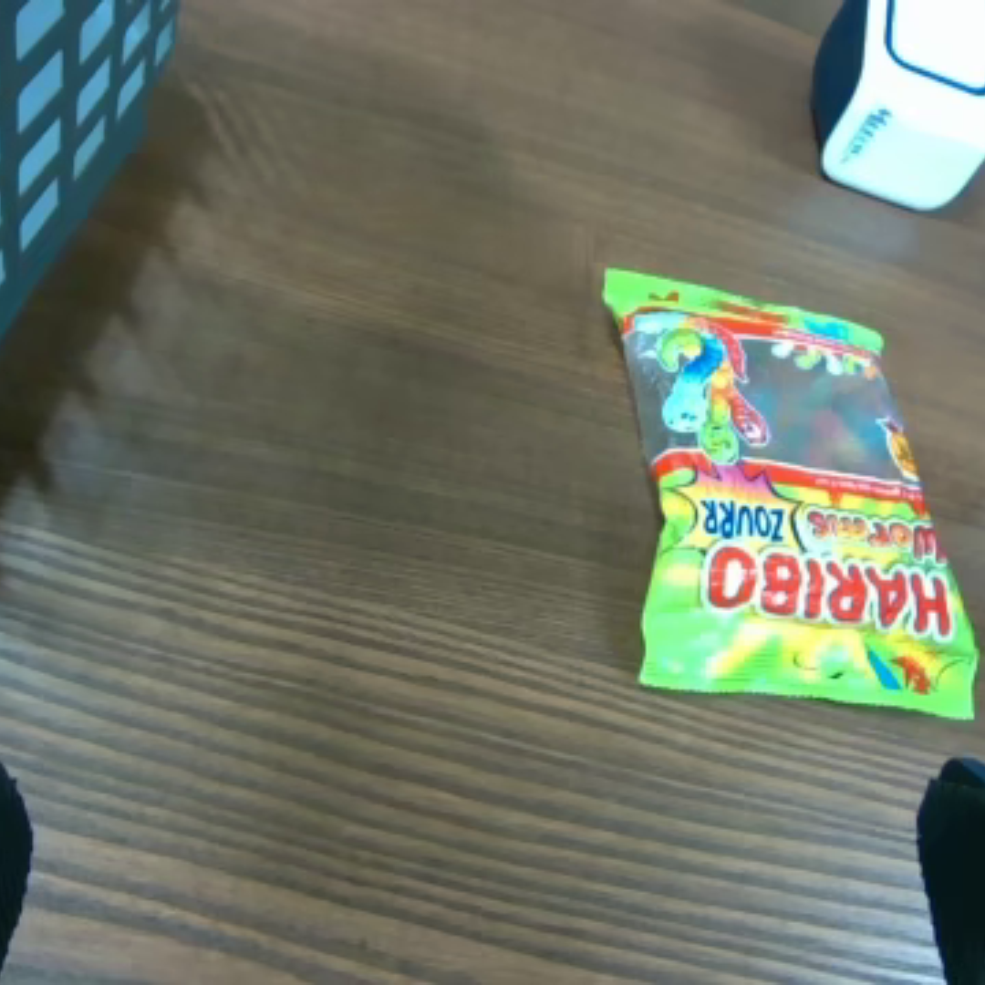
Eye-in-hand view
Q1. Please report the distance between the fingertips and the packet located at 800,600. Answer in a sentence.
A1. It measures 9.8 inches.

